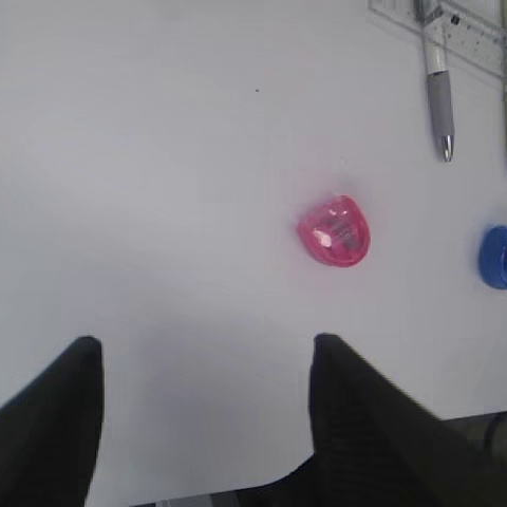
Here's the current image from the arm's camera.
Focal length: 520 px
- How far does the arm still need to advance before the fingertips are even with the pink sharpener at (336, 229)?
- 19cm
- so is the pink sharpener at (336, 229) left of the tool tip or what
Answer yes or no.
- no
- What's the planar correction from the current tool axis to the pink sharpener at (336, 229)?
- right 8cm, down 4cm
